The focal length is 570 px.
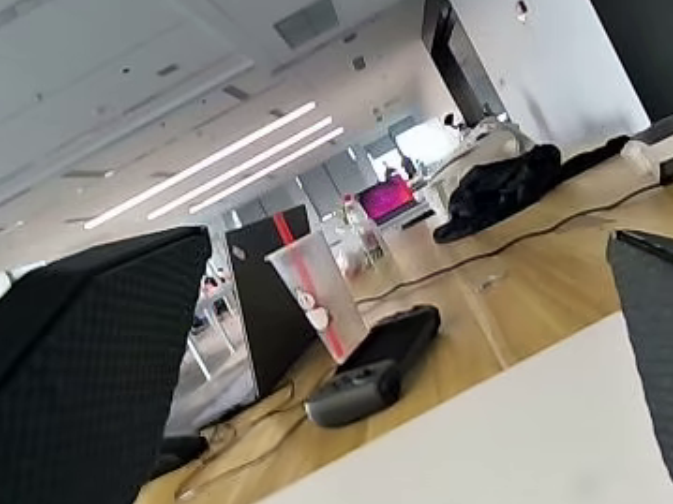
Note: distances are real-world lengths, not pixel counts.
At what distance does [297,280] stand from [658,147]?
495mm

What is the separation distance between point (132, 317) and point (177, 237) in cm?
1.6

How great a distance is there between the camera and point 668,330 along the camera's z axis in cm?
7.2

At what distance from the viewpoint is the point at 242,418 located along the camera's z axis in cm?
78.3

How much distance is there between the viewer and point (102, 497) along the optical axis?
75mm

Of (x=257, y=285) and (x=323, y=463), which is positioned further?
(x=257, y=285)

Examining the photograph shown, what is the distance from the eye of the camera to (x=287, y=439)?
1.997 ft

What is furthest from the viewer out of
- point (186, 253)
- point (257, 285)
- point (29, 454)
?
point (257, 285)

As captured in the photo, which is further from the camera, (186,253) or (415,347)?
(415,347)

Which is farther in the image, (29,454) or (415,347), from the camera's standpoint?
(415,347)

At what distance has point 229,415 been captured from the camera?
2.687 ft

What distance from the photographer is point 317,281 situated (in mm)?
765

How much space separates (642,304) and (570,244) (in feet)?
2.219

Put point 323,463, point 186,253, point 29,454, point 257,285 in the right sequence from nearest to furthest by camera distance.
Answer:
point 29,454 < point 186,253 < point 323,463 < point 257,285

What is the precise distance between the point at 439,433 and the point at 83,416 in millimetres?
386

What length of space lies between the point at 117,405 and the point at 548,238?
78.6cm

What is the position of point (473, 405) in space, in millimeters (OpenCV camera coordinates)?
(104, 117, 429)

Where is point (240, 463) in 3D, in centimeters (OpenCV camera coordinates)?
(-9.5, 21.7, 62.3)

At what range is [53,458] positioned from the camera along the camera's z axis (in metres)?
0.068

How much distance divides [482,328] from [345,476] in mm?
225

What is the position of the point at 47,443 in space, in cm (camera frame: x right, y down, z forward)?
(-3.0, 2.0, 6.7)

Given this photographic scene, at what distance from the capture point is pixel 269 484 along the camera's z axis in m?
0.531

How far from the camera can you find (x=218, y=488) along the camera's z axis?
1.950ft
